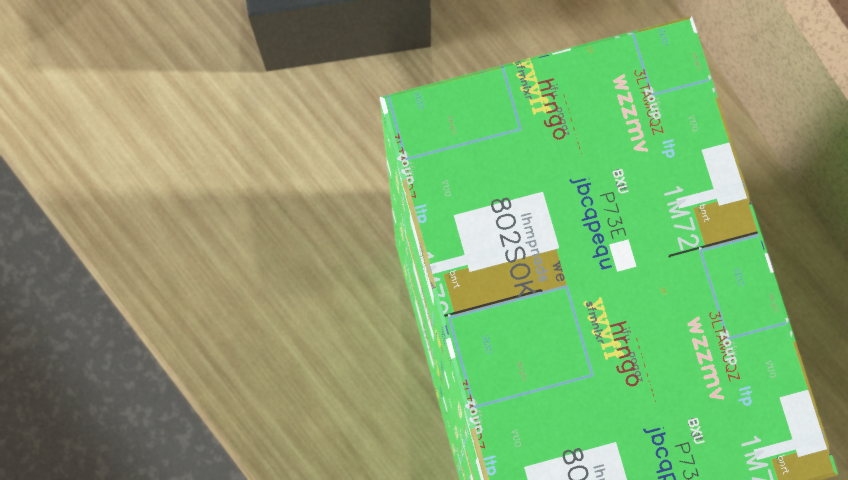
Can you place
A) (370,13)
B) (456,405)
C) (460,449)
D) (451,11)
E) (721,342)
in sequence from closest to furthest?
(721,342) → (456,405) → (460,449) → (370,13) → (451,11)

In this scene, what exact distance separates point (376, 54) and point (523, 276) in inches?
7.40

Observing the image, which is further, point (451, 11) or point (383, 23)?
point (451, 11)

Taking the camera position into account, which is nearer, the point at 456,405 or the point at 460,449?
the point at 456,405

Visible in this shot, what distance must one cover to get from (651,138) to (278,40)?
0.562 feet

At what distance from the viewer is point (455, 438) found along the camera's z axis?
426 mm

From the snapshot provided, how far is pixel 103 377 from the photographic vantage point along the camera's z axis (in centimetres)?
141.6

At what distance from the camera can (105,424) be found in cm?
140.8

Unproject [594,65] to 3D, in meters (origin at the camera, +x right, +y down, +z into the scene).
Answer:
(0.036, -0.037, 0.342)

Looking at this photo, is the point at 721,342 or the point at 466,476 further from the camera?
the point at 466,476

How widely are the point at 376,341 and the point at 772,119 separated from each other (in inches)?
5.37

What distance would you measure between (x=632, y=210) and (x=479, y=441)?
0.06 m

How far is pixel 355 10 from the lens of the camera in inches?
18.29

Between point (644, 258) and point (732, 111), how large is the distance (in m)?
0.18

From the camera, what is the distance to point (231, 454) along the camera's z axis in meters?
0.48

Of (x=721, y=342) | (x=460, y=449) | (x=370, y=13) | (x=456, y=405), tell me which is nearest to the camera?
(x=721, y=342)

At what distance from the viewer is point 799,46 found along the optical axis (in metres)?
0.44

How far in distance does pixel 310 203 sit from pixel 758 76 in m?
0.14

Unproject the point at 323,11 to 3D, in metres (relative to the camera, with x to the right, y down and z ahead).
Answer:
(-0.029, -0.065, 0.461)

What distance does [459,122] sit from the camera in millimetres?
340

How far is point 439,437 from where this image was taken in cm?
48.3

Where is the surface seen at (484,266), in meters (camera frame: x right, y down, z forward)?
(0.012, 0.005, 0.334)

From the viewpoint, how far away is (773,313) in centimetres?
33.1
